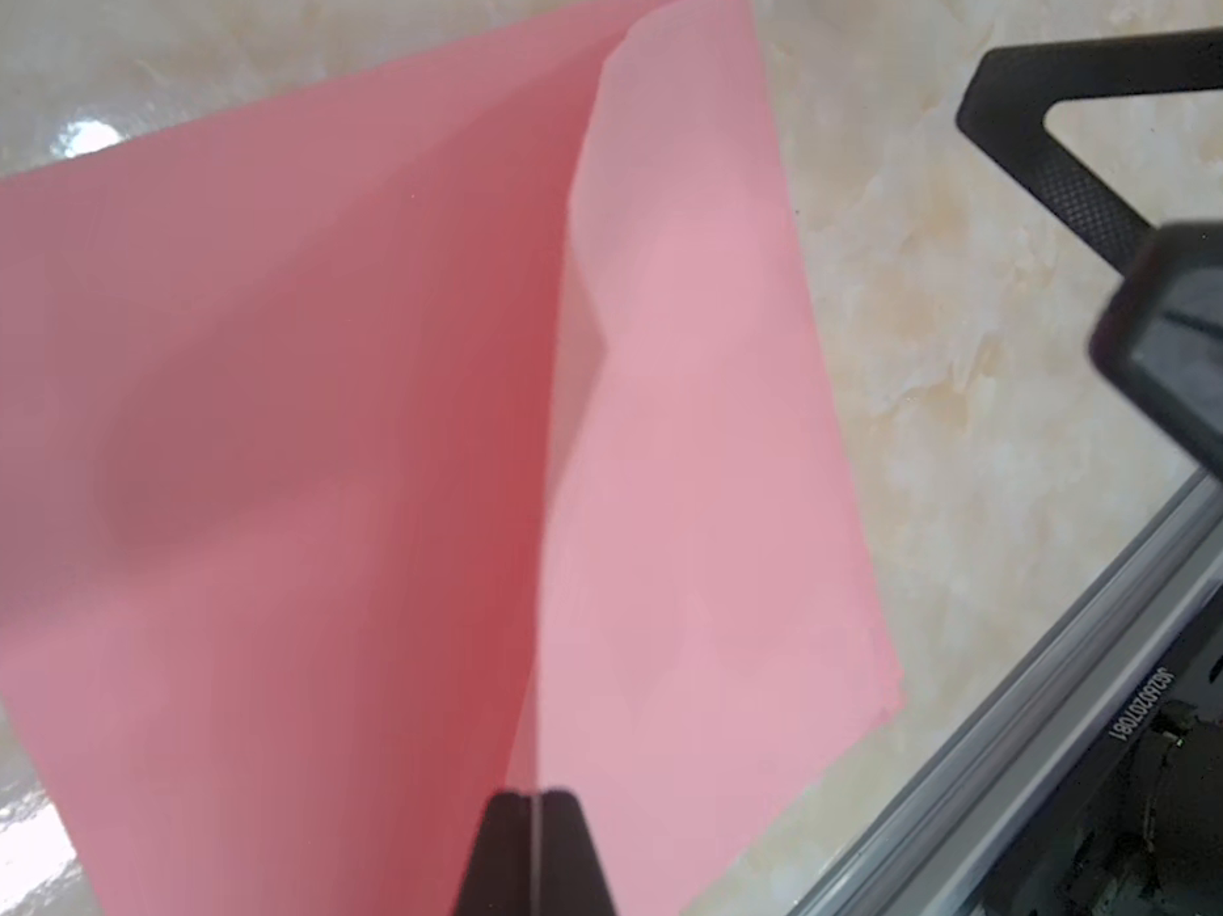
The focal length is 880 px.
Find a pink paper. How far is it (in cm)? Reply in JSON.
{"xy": [342, 395], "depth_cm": 16.2}
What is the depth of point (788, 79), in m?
0.223
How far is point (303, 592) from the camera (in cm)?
15.9
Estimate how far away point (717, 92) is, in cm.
20.9
